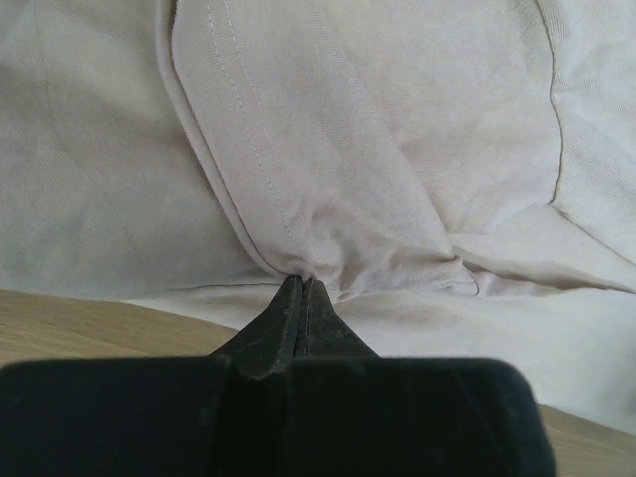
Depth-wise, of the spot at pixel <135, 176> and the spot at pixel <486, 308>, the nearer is the spot at pixel <135, 176>.
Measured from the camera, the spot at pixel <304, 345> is 8.5 centimetres away.
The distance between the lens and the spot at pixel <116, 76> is 12.2 centimetres.
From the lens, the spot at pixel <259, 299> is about 16.7 centimetres away.
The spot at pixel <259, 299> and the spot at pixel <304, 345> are 8.6 centimetres apart.
